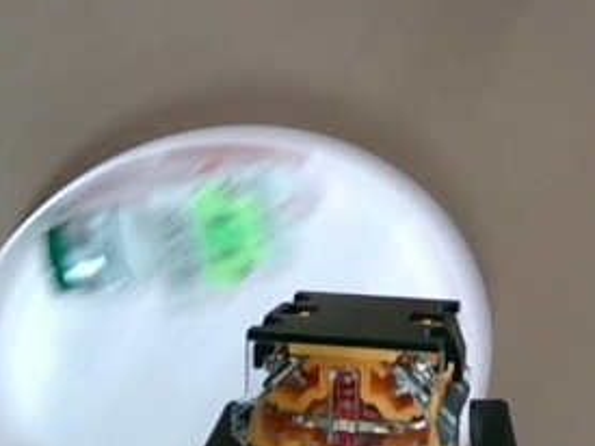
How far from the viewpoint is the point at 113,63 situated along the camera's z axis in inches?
11.36

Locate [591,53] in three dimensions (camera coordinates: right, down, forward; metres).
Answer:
(0.112, -0.065, 0.305)

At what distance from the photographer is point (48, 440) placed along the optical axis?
329 millimetres

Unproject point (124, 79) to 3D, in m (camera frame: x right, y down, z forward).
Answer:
(-0.058, -0.049, 0.291)

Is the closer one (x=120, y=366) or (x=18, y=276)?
(x=18, y=276)

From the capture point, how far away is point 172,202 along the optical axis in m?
0.278

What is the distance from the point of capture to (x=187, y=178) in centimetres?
28.6

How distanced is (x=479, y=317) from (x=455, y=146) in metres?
0.068

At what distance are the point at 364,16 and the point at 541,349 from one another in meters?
0.157

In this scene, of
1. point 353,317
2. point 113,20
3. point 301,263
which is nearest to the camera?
point 353,317

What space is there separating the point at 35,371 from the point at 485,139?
18.2cm

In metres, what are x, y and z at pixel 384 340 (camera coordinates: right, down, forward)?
(0.015, 0.020, 0.146)

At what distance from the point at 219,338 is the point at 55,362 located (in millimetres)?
57

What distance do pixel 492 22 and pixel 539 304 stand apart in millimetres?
117

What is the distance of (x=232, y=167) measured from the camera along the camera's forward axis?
0.946 feet

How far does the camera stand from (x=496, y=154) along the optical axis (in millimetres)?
314

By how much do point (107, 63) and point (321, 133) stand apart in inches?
3.01

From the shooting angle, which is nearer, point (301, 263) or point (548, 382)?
point (301, 263)

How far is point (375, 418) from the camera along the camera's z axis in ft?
0.473

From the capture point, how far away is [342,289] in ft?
1.055

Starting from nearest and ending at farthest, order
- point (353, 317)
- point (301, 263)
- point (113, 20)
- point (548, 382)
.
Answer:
1. point (353, 317)
2. point (113, 20)
3. point (301, 263)
4. point (548, 382)

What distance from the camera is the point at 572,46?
0.995 feet

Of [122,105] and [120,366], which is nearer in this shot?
[122,105]
